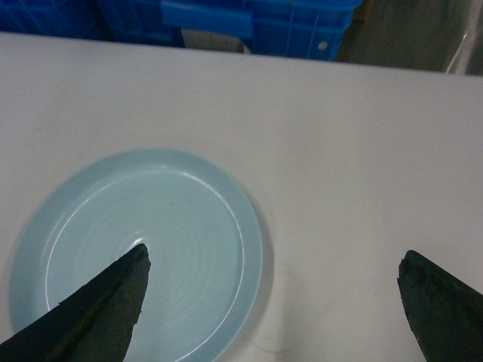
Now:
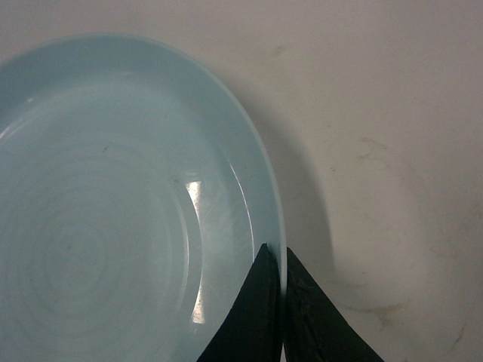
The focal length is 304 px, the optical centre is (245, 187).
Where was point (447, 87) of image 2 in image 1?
[332, 233]
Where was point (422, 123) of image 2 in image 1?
[317, 249]
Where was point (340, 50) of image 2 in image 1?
[284, 202]
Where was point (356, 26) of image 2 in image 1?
[294, 191]
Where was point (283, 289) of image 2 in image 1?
on the gripper
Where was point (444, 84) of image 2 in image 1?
[330, 232]
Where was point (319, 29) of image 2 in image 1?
[276, 188]
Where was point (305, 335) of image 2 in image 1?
on the gripper
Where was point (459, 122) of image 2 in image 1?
[334, 253]
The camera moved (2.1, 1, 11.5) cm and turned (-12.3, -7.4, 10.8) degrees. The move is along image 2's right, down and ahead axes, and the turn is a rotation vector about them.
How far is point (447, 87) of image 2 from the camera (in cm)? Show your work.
Same point in image 1: (332, 233)
Lens distortion: small
Without the rotation = (332, 233) rotated by (12.3, 7.4, -10.8) degrees = (377, 147)
Disparity in x = 377 - 447 = -70 px
Pixels from centre = 377 - 245 = 132 px
Depth = (focal length × move right - pixels from centre × move ahead) / disparity = (304 × 2.1 - 132 × 11.5) / (-70) = (638.4 - 1518) / (-70) = -879.6 / (-70) = 12.6 cm
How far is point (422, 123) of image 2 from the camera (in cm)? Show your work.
Same point in image 1: (317, 249)
Lens distortion: small
Without the rotation = (317, 249) rotated by (12.3, 7.4, -10.8) degrees = (363, 166)
Disparity in x = 363 - 422 = -59 px
Pixels from centre = 363 - 245 = 118 px
Depth = (focal length × move right - pixels from centre × move ahead) / disparity = (304 × 2.1 - 118 × 11.5) / (-59) = (638.4 - 1357) / (-59) = -718.6 / (-59) = 12.2 cm
